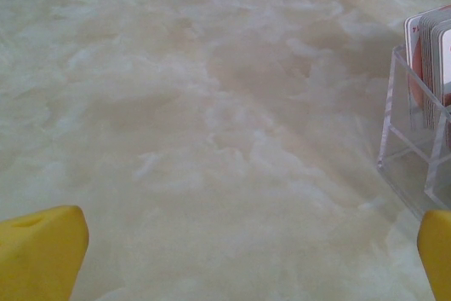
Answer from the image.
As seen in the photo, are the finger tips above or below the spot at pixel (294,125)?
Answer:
below
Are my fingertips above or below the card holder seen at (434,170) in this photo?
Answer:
below
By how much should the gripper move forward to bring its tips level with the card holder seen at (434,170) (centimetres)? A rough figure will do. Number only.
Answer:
5
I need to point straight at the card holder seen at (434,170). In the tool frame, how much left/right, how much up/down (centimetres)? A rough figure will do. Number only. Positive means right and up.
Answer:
[8, -2]
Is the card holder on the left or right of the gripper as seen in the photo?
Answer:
right
